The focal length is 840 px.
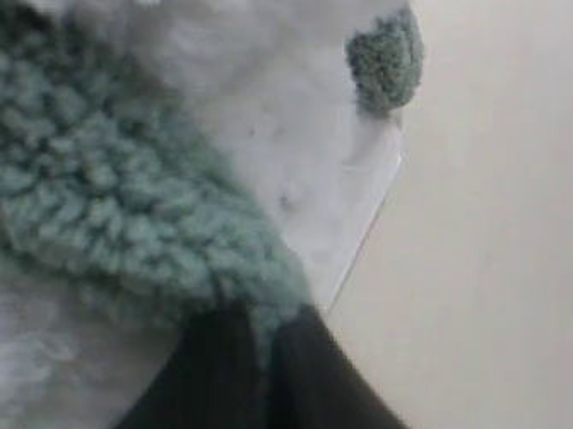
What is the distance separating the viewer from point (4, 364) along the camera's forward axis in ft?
0.347

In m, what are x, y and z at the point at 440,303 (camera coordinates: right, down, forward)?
(0.045, 0.026, 0.250)

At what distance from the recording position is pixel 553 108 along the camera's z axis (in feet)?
1.085

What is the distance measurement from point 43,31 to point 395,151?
195 mm

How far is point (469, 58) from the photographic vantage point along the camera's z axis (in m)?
0.335

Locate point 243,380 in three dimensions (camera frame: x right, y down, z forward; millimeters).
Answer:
(-5, 18, 95)

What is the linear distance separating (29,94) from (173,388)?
0.128ft

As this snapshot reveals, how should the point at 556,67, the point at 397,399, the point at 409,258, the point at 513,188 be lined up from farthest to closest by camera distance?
the point at 556,67 → the point at 513,188 → the point at 409,258 → the point at 397,399

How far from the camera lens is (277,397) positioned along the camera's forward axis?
10.0 cm

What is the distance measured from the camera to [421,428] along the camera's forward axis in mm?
221

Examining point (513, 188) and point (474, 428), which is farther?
point (513, 188)

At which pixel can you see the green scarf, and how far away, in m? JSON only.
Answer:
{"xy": [36, 151], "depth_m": 0.103}

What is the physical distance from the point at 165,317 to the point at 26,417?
2.1 centimetres

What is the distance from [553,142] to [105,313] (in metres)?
0.245

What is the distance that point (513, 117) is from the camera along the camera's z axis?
320mm

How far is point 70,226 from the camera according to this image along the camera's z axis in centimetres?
10.3

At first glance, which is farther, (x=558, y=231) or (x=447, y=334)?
(x=558, y=231)

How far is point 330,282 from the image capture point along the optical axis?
0.791ft
